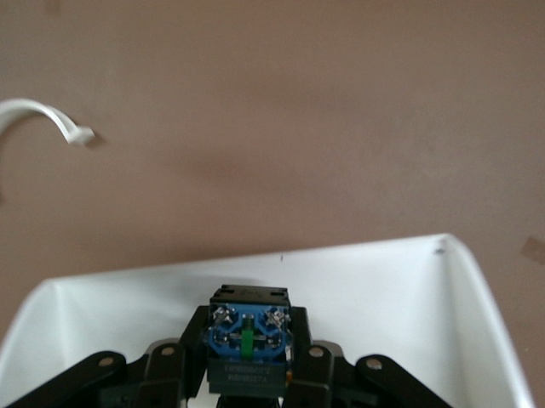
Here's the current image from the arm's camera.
The camera sees the button at (244, 339) at a depth of 5 inches.
Point (335, 312) sits 11 inches from the camera.
The camera depth at point (402, 52) is 16 inches.
The camera depth at point (392, 279) is 9 inches.
